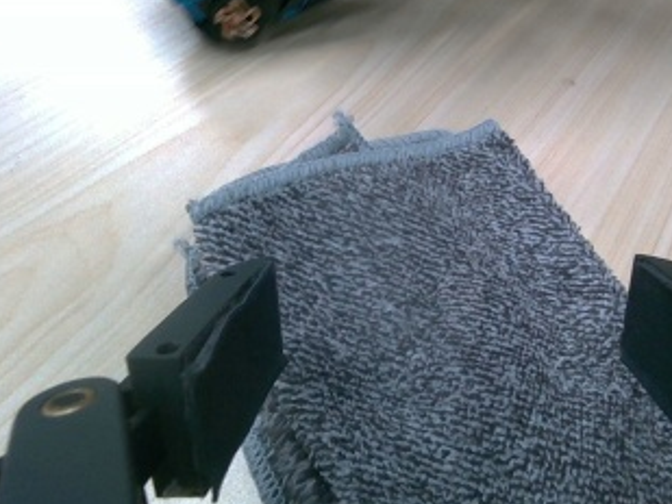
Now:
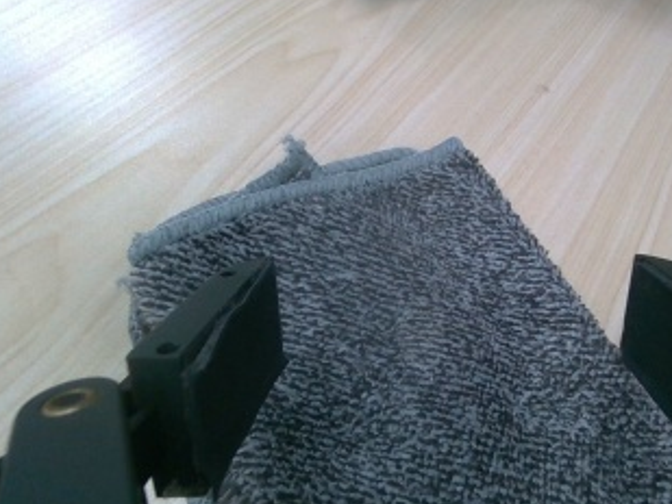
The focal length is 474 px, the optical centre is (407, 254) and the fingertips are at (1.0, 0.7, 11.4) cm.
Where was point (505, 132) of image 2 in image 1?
[533, 121]
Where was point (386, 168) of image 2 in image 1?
[427, 145]
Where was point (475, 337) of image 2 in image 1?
[512, 304]
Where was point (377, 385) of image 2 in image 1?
[421, 344]
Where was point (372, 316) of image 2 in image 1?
[416, 280]
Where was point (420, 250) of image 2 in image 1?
[460, 222]
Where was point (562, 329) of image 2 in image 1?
[594, 298]
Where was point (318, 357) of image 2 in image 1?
[366, 315]
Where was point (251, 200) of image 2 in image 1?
[304, 168]
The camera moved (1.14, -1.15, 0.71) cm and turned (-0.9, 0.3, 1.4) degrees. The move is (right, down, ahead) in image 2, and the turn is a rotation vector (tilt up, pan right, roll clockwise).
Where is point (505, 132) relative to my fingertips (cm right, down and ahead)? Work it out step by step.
In image 1: (533, 121)
Lens distortion: small
Without the rotation = (533, 121) rotated by (0.9, -0.3, -1.4) degrees = (528, 110)
Parallax in x = 528 - 505 = 23 px
Pixels from centre = 528 - 407 = 121 px
Depth = (focal length * move right - pixels from centre * move ahead) / parallax = (474 * 1.14 - 121 * 0.71) / 23 = (540.36 - 85.91) / 23 = 454.45 / 23 = 19.8 cm
Right of the camera = (x - centre x) * depth / focal length = (505 - 407) * 19.8 / 474 = 4.1 cm
Down from the camera = (y - centre y) * depth / focal length = (132 - 254) * 19.8 / 474 = -5.1 cm
From the fingertips = (right, down, depth) - fingertips = (4.1, -5.1, 19.8) - (1.0, 0.7, 11.4) = (3.1, -5.8, 8.4) cm
Between the fingers? no
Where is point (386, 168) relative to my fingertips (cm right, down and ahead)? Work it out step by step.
In image 1: (427, 145)
Lens distortion: small
Without the rotation = (427, 145) rotated by (0.9, -0.3, -1.4) degrees = (422, 137)
Parallax in x = 422 - 386 = 36 px
Pixels from centre = 422 - 407 = 15 px
Depth = (focal length * move right - pixels from centre * move ahead) / parallax = (474 * 1.14 - 15 * 0.71) / 36 = (540.36 - 10.65) / 36 = 529.71 / 36 = 14.7 cm
Right of the camera = (x - centre x) * depth / focal length = (386 - 407) * 14.7 / 474 = -0.7 cm
Down from the camera = (y - centre y) * depth / focal length = (168 - 254) * 14.7 / 474 = -2.7 cm
From the fingertips = (right, down, depth) - fingertips = (-0.7, -2.7, 14.7) - (1.0, 0.7, 11.4) = (-1.7, -3.4, 3.3) cm
Between the fingers? no
